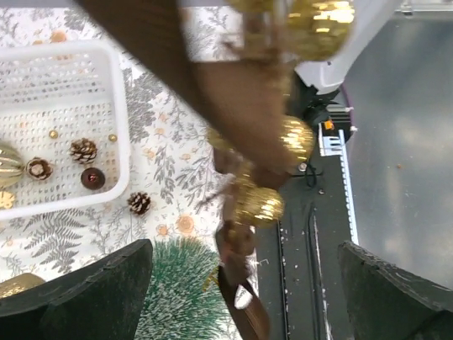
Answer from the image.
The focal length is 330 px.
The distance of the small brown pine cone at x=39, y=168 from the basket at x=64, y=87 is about 155 mm.
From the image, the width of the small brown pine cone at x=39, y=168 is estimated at 38 mm.
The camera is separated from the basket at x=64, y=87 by 566 mm.
